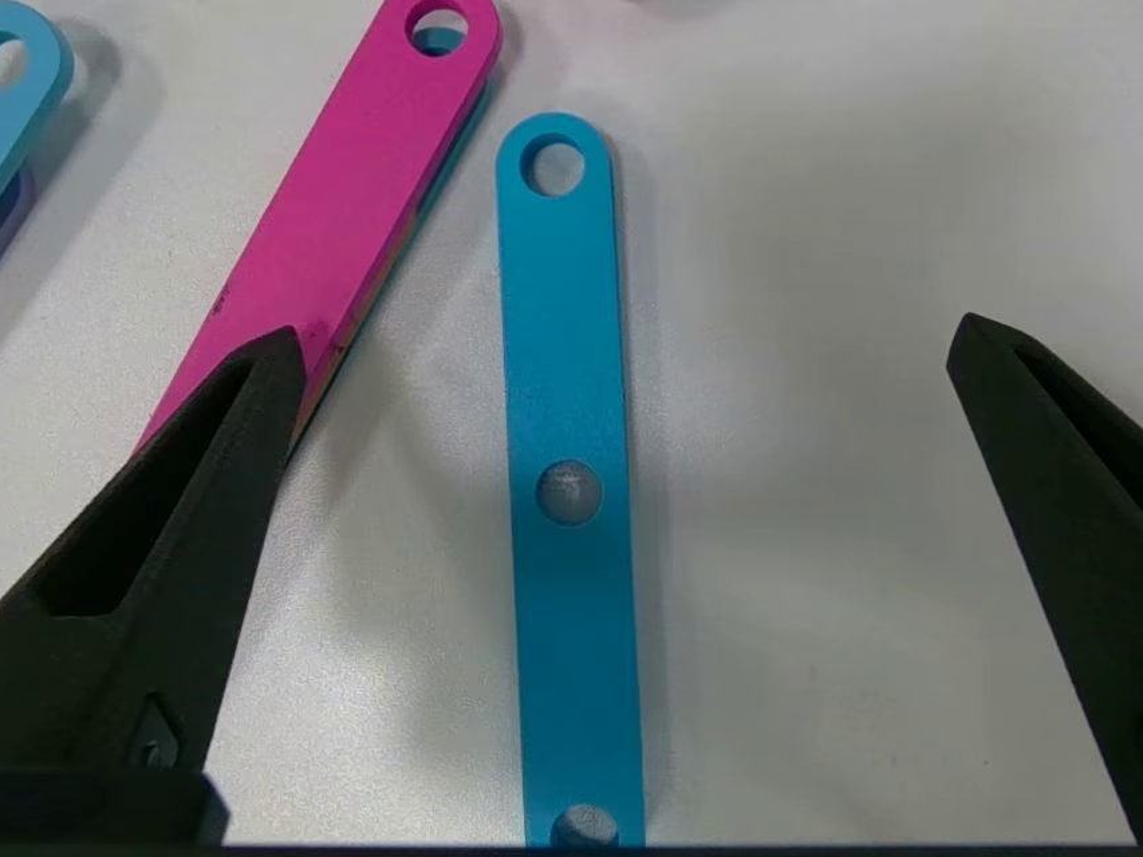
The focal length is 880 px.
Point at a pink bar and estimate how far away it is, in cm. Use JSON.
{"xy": [330, 236], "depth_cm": 13.1}
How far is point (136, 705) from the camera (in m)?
0.076
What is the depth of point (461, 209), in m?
0.142
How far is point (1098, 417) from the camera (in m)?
0.098
